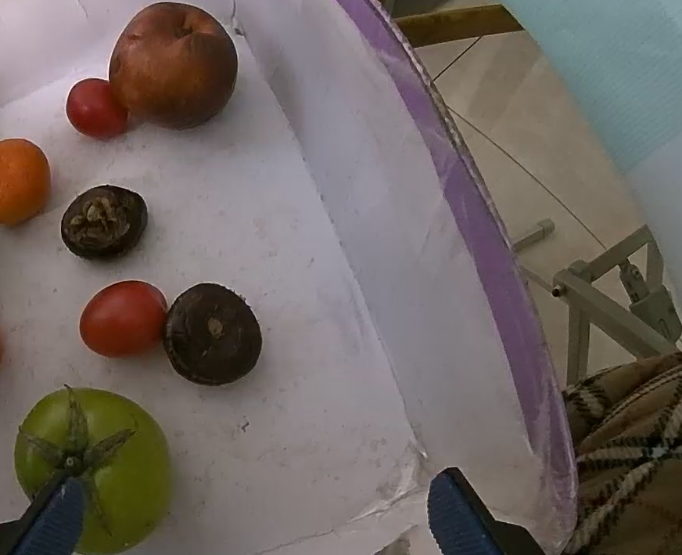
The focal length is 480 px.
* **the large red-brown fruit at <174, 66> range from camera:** 19.1 centimetres
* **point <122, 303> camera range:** 17.9 centimetres
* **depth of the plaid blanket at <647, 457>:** 16.2 centimetres
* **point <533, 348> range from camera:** 10.4 centimetres
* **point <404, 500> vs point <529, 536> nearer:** point <529, 536>
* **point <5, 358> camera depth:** 19.0 centimetres
